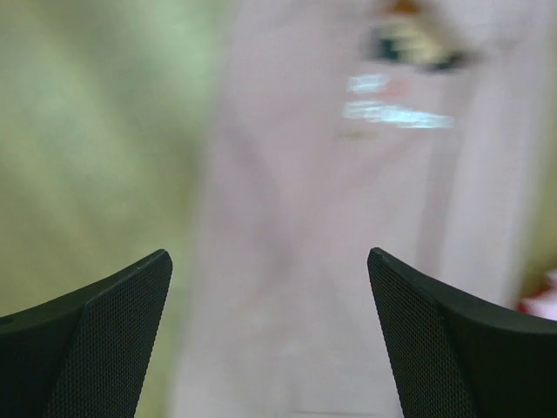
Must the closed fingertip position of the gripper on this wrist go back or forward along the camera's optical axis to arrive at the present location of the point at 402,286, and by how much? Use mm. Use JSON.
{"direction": "back", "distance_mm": 43}

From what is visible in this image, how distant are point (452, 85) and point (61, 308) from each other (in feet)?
0.971

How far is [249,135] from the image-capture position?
0.257m

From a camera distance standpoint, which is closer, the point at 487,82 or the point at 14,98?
the point at 14,98

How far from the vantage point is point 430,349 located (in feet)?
0.284

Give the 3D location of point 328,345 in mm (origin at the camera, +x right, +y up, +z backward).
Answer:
(40, -114, -288)

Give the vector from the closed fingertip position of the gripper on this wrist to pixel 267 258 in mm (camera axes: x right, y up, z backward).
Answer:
(-4, -18, -122)

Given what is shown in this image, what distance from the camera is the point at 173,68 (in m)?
0.244

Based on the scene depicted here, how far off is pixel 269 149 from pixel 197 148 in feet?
0.177

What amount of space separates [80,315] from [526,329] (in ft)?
0.314

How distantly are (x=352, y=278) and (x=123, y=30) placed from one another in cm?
25.4

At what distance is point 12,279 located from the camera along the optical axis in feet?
0.825

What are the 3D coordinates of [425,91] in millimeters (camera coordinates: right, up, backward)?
(115, 94, -269)

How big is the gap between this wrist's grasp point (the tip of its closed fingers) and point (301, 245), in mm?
126

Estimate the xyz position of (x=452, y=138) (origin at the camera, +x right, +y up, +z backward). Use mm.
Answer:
(140, 59, -278)

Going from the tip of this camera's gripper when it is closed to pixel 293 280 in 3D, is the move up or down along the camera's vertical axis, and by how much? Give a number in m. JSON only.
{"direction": "down", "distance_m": 0.037}

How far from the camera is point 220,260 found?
0.267m

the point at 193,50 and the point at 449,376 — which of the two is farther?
the point at 193,50

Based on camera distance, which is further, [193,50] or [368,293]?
[368,293]

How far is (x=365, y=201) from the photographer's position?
27.5 centimetres

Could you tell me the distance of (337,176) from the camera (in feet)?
0.883

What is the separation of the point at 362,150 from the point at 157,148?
0.157 m

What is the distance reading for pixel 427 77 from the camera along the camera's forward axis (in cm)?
26.8

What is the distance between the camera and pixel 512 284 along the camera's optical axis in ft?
0.994

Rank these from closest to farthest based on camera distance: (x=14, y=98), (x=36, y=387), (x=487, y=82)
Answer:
(x=36, y=387) → (x=14, y=98) → (x=487, y=82)

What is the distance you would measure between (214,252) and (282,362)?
11.0 cm

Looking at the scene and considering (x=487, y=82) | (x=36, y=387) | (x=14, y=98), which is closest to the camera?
(x=36, y=387)
